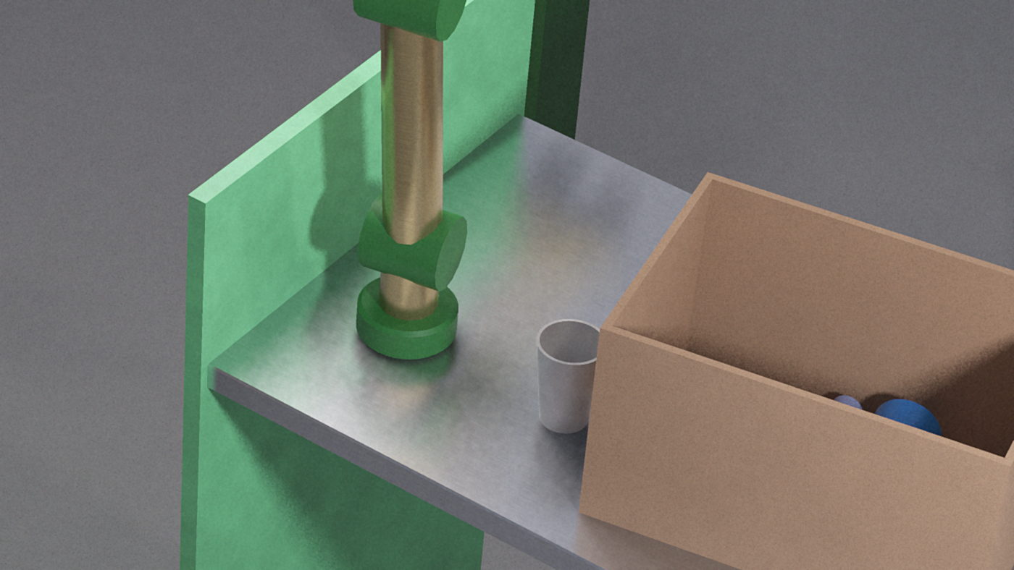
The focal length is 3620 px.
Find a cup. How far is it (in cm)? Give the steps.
Location: (566, 373)
Edge pixels: (556, 431), (569, 319)
Size in the image = √((569 − 556)² + (431 − 319)²) = 113 px
Actual size ≈ 10.7 cm
Depth = focal length × actual size / size in the image = 3620 × 10.7 / 113 = 342.8 cm
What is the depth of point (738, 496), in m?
3.224
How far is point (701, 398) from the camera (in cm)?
317.6
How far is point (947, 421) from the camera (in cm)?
340.8
